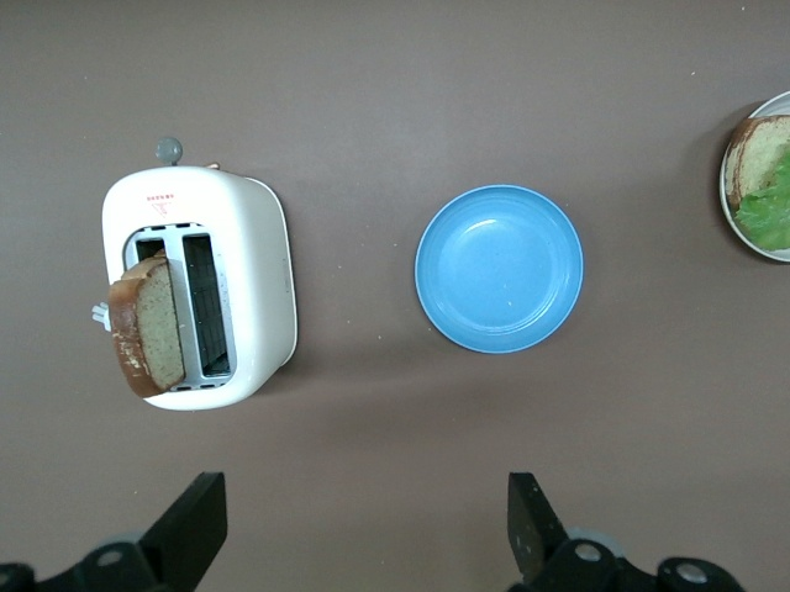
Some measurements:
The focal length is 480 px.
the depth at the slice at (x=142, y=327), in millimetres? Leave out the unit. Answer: 365
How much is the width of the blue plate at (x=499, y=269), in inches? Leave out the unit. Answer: 7.9
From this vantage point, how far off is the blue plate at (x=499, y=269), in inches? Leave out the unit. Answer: 22.8
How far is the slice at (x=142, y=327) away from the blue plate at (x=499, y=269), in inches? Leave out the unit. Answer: 15.3
